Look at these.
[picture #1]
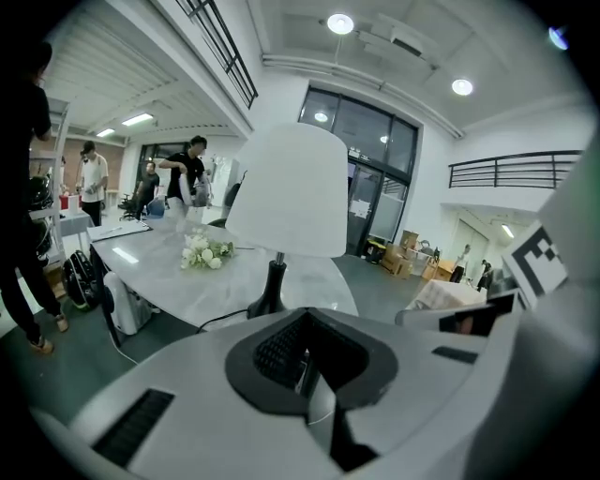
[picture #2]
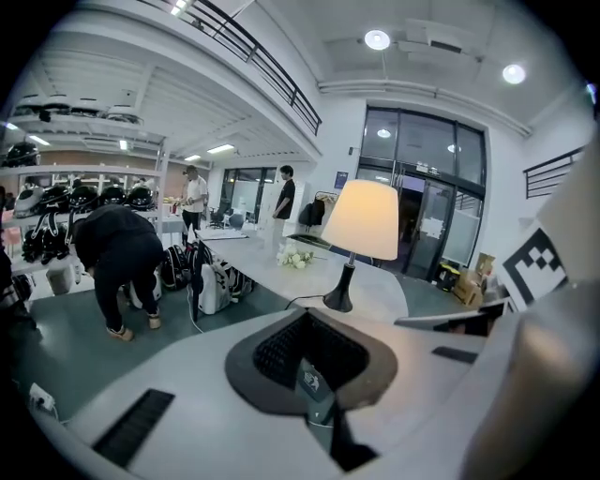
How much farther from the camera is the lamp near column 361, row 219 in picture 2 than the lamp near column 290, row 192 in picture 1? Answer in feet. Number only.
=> 0.4
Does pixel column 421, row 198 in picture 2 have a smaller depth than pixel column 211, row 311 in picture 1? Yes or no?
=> No.
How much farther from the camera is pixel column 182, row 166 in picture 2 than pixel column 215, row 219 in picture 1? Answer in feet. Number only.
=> 4.0
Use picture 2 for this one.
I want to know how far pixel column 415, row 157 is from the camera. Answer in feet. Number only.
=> 8.7
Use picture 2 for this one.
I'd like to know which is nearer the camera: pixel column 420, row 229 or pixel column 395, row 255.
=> pixel column 395, row 255
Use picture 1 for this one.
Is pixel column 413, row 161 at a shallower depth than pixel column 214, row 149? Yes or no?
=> No.
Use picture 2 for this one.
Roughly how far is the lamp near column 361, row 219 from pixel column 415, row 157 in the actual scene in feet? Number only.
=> 13.2
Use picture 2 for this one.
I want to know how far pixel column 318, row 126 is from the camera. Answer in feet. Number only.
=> 10.9
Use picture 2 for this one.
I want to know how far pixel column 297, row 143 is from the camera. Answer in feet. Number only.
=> 8.6
